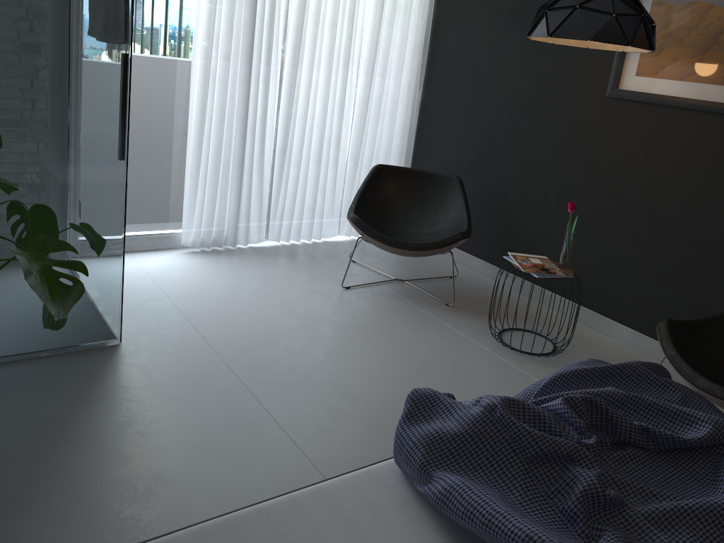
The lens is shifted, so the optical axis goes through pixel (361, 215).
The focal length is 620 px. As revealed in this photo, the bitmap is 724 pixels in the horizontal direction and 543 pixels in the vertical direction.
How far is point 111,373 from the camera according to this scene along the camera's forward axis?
256 centimetres

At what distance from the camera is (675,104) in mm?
3214

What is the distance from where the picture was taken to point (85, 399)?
2.37 metres

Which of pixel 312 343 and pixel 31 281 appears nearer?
pixel 31 281

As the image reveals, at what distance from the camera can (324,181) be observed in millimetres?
4559

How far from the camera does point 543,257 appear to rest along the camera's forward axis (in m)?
3.40

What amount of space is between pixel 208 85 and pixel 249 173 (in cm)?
66

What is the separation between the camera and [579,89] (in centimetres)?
371

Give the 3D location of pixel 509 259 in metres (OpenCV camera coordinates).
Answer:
(0.78, 0.23, 3.30)

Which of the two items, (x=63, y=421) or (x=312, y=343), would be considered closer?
(x=63, y=421)

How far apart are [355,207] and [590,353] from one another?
5.30 ft

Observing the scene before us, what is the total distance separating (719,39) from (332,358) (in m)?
2.43

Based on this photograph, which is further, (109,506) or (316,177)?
(316,177)

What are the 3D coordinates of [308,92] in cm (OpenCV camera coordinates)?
(-36, -84, 425)

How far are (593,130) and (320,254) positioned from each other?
196 cm

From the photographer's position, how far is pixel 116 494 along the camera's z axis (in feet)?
6.26

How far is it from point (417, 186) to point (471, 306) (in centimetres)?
93

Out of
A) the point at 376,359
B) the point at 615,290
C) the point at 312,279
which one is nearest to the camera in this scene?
the point at 376,359

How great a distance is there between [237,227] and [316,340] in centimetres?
140

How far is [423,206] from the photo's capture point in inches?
166

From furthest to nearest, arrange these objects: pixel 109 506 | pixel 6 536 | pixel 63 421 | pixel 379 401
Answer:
1. pixel 379 401
2. pixel 63 421
3. pixel 109 506
4. pixel 6 536

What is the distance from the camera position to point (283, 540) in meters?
1.24

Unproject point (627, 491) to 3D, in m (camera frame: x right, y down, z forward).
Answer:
(0.59, 0.61, 1.39)
